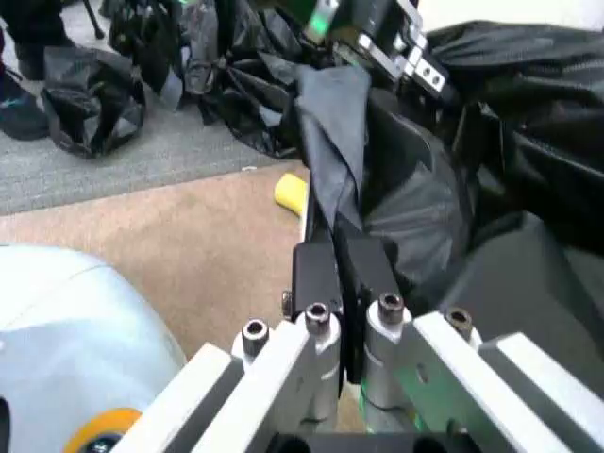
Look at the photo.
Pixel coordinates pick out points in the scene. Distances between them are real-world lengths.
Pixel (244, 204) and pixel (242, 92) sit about 276mm from each other.
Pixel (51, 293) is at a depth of 317mm.
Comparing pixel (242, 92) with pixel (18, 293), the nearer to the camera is pixel (18, 293).
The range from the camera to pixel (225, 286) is 615mm.
